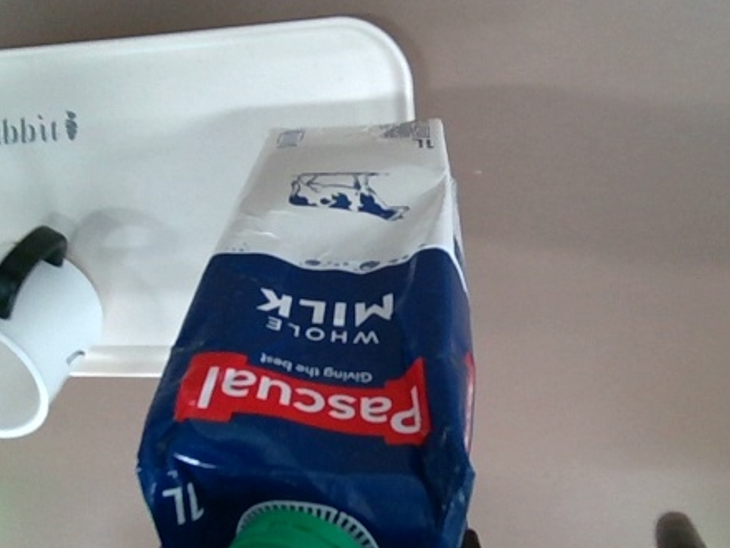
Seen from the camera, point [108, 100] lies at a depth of 0.358 m.
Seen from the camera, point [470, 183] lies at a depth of 0.357 m.
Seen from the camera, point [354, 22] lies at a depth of 0.318 m.
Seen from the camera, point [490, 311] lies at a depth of 0.399 m.
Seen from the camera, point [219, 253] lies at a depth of 0.184 m.
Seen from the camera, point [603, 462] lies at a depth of 0.453 m.
